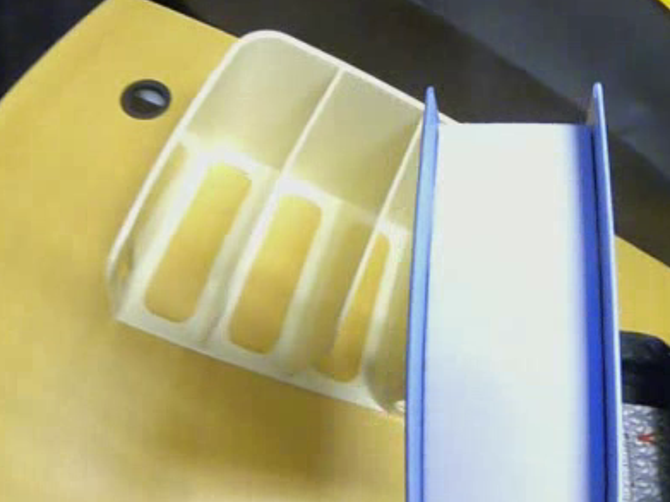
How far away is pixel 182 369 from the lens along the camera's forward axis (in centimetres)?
46.6

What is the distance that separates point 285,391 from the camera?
1.585 feet

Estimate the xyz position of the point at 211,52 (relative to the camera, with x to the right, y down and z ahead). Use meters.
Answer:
(-0.165, -0.265, 0.608)

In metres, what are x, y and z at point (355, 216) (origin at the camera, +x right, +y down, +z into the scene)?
(0.020, -0.040, 0.559)

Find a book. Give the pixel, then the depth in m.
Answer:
[513,377], 0.100 m

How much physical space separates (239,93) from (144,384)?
0.945 feet

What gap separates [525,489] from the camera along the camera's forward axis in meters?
0.090

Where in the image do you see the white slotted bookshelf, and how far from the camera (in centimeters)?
(252,225), 52.4 centimeters

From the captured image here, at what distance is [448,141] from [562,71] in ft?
1.537

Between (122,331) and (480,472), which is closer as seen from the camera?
(480,472)

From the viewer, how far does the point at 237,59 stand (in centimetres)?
39.7

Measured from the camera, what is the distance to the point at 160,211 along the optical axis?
1.592 ft

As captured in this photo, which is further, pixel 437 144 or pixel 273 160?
pixel 273 160

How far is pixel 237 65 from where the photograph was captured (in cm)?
40.6

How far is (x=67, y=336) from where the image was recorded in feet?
1.447

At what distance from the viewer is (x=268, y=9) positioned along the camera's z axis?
21.97 inches

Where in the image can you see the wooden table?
(12, 430)

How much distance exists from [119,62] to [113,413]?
414mm

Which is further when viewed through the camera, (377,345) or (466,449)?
(377,345)

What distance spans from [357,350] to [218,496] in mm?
206
